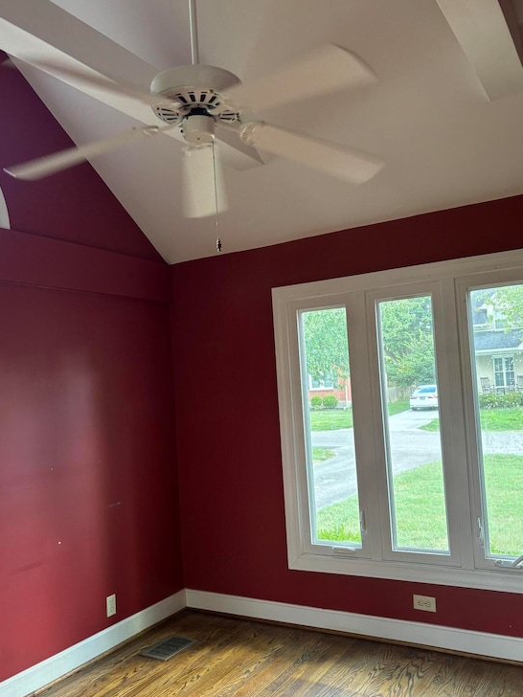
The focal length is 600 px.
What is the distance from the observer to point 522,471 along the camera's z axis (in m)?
2.93

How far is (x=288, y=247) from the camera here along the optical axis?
11.8ft

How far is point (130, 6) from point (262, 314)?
178 centimetres

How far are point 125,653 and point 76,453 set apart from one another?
1.16m

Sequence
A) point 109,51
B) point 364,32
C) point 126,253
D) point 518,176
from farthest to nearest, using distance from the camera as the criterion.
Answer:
point 126,253 > point 518,176 > point 364,32 > point 109,51

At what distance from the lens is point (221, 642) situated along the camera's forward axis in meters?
3.39

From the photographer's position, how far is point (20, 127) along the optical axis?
3.11m

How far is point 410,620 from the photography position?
10.4 ft

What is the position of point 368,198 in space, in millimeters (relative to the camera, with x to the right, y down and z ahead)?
(564, -790, 3182)

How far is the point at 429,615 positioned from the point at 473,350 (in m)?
1.41

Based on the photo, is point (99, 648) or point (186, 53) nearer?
point (186, 53)

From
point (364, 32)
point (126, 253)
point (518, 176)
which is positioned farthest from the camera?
point (126, 253)

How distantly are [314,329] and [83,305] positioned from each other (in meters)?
1.33

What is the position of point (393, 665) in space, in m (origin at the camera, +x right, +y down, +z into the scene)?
(0.66, 1.60, 2.98)

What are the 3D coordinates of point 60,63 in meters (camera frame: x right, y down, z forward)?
(-0.64, -0.91, 1.95)

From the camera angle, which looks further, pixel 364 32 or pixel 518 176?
pixel 518 176

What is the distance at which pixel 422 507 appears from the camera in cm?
318

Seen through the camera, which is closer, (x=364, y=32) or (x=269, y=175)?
(x=364, y=32)

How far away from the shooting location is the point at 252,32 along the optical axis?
2.41 meters

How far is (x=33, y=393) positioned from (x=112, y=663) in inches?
59.9

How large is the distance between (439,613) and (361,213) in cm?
216

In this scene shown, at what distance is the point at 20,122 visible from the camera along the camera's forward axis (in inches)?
122

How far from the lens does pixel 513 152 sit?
2.73 meters
